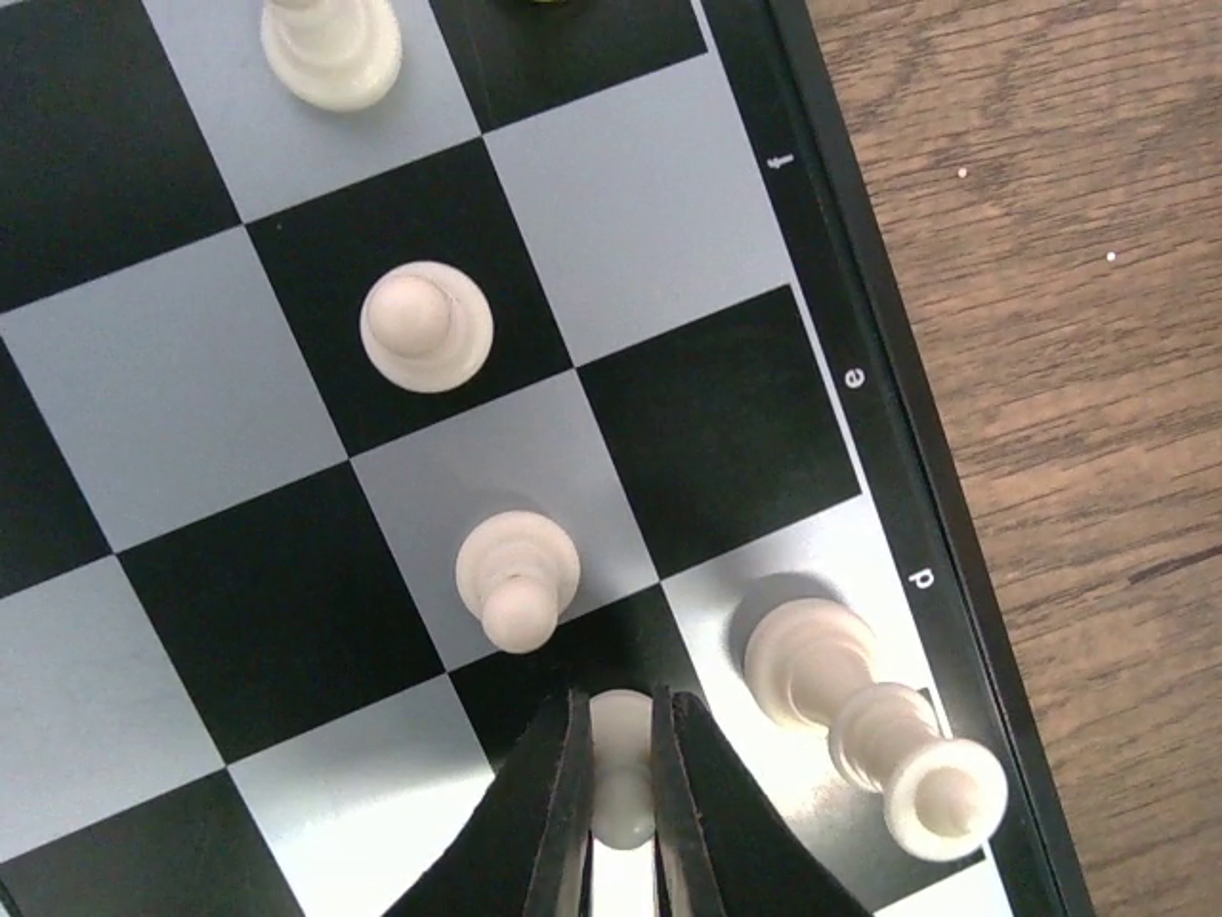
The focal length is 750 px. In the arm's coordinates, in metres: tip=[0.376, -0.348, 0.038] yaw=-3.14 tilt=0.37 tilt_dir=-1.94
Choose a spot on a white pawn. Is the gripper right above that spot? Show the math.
White pawn: pixel (812, 654)
Going straight down, the gripper lands at: (622, 735)
Gap right in the image ~ 0.025 m
Gap up in the image ~ 0.009 m
Image right, in the arm's axes = (cos(yaw), sin(yaw)) = (cos(-3.14), sin(-3.14)) = (-1.000, -0.002)
Image up, in the arm's axes = (-sin(yaw), cos(yaw)) = (0.002, -1.000)
Move = gap right * image right + gap up * image up = 0.025 * (-1.000, -0.002) + 0.009 * (0.002, -1.000) = (-0.025, -0.009) m
Target = tip + move = (0.376, -0.348) + (-0.025, -0.009) = (0.351, -0.357) m
Length of the move = sqrt((-0.025)**2 + (-0.009)**2) = 0.027 m
Lined up (within 0.02 m)? 0.027 >= 0.02, so no
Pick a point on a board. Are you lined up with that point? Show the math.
Board: pixel (260, 711)
Going straight down, the gripper lands at: (622, 735)
Gap right in the image ~ -0.047 m
Gap up in the image ~ 0.001 m
Image right, in the arm's axes = (cos(yaw), sin(yaw)) = (cos(-3.14), sin(-3.14)) = (-1.000, -0.002)
Image up, in the arm's axes = (-sin(yaw), cos(yaw)) = (0.002, -1.000)
Move = gap right * image right + gap up * image up = -0.047 * (-1.000, -0.002) + 0.001 * (0.002, -1.000) = (0.047, -0.001) m
Target = tip + move = (0.376, -0.348) + (0.047, -0.001) = (0.423, -0.349) m
Length of the move = sqrt(0.047**2 + (-0.001)**2) = 0.047 m
Lined up (within 0.02 m)? 0.047 >= 0.02, so no
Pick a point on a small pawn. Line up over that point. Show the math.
Small pawn: pixel (426, 316)
Going straight down, the gripper lands at: (622, 735)
Gap right in the image ~ -0.021 m
Gap up in the image ~ 0.051 m
Image right, in the arm's axes = (cos(yaw), sin(yaw)) = (cos(-3.14), sin(-3.14)) = (-1.000, -0.002)
Image up, in the arm's axes = (-sin(yaw), cos(yaw)) = (0.002, -1.000)
Move = gap right * image right + gap up * image up = -0.021 * (-1.000, -0.002) + 0.051 * (0.002, -1.000) = (0.021, -0.051) m
Target = tip + move = (0.376, -0.348) + (0.021, -0.051) = (0.397, -0.399) m
Length of the move = sqrt(0.021**2 + (-0.051)**2) = 0.055 m
Lined up before the move (within 0.02 m)? 0.055 >= 0.02, so no
